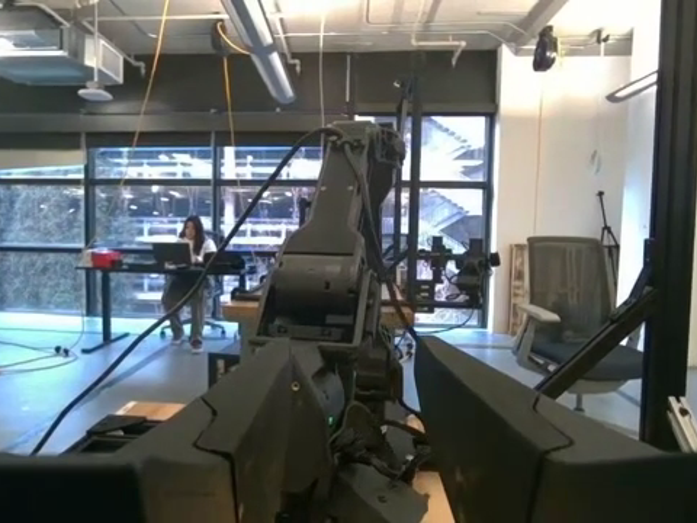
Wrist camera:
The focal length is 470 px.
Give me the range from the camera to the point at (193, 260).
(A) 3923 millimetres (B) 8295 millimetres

A

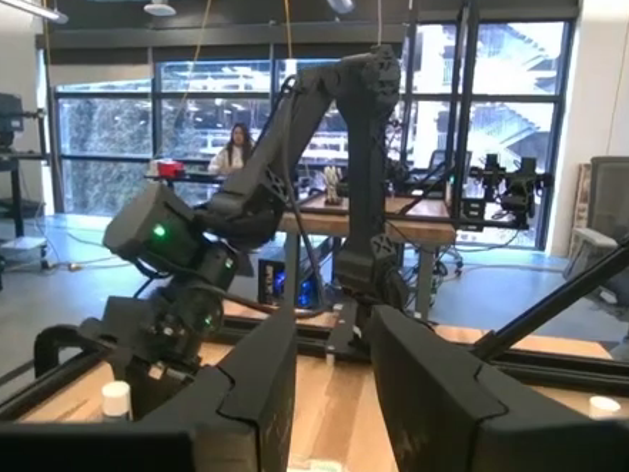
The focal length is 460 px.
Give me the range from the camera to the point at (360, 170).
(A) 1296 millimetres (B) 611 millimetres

B

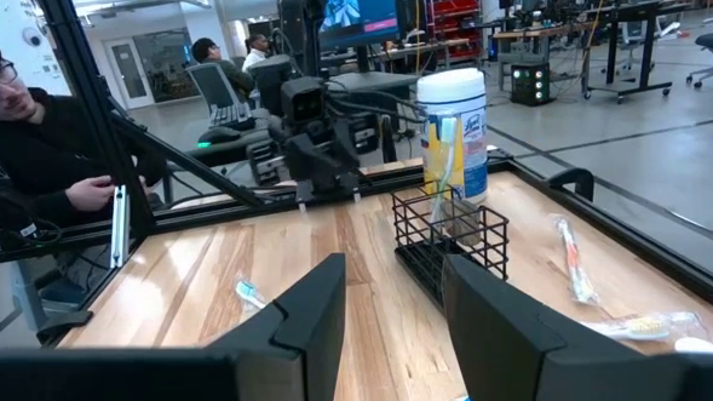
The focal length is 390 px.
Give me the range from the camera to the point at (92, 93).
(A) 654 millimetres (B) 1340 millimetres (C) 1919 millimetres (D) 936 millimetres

A

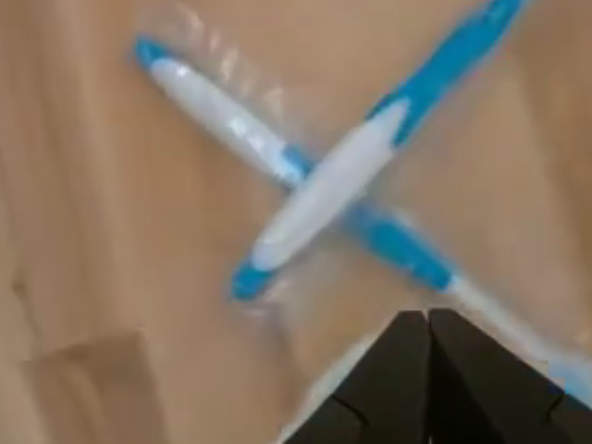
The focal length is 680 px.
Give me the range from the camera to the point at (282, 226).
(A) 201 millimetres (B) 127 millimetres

A

